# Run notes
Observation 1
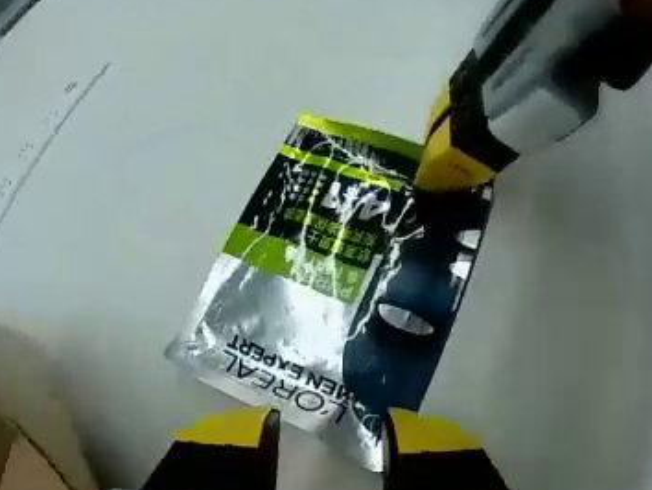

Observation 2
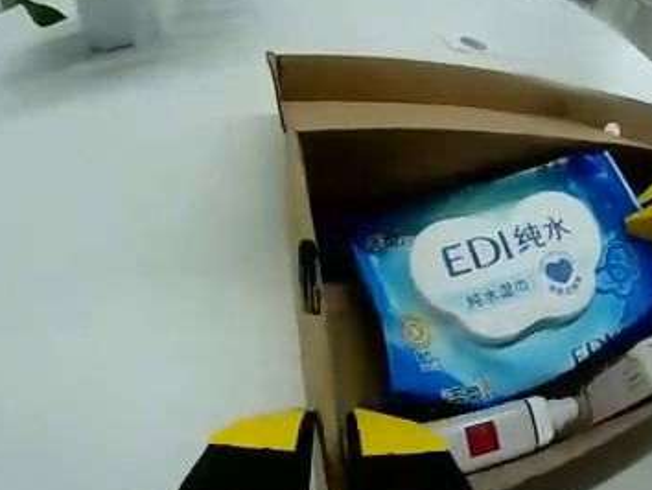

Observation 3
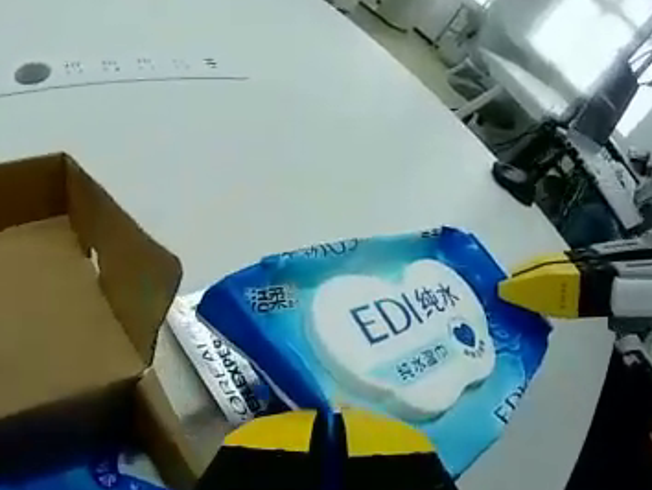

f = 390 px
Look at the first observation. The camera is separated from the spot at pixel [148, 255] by 8.3 inches.
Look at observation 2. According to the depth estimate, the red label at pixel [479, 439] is 5.8 inches from the camera.
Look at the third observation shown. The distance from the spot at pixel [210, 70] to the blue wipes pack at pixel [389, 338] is 15.1 inches.
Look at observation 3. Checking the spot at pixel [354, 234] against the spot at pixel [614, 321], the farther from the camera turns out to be the spot at pixel [354, 234].
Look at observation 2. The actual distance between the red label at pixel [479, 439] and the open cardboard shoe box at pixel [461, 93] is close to 11.2 inches.
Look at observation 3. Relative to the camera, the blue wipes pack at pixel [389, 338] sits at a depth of 6.0 inches.
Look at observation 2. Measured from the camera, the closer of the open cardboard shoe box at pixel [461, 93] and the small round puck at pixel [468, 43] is the open cardboard shoe box.
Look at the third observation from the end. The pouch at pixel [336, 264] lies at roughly 7.3 inches from the camera.
